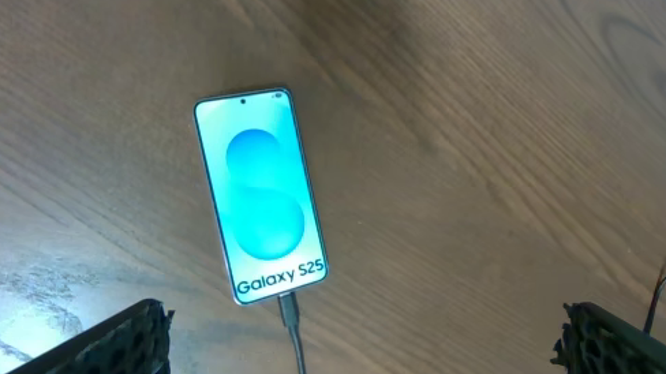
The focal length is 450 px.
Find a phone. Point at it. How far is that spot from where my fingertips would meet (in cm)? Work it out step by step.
Where the fingertips would meet: pixel (361, 329), depth: about 9.5 cm
Phone: pixel (244, 122), depth: about 31.1 cm
Ahead = object depth - fingertip depth = 31.1 - 9.5 = 21.6 cm
Right of the fingertips: about -8.4 cm
Down from the fingertips: about -6.9 cm
Distance = sqrt(ahead^2 + right^2 + down^2) = sqrt(21.6^2 + (-8.4)^2 + (-6.9)^2) = 24.2 cm
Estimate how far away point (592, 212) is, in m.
0.464
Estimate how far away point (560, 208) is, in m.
0.445
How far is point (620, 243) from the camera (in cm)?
47.9
